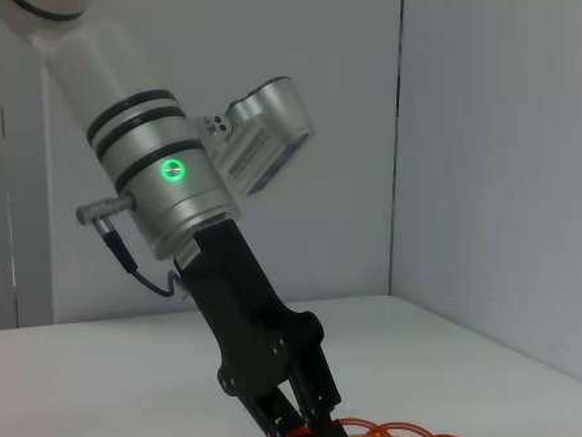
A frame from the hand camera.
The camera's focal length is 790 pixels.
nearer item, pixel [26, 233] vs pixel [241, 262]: Pixel [241, 262].
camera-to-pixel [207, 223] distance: 15.9 in.
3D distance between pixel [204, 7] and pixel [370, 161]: 10.5 in.
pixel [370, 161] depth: 38.2 in.
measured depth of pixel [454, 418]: 23.4 in.
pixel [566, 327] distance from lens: 27.2 in.
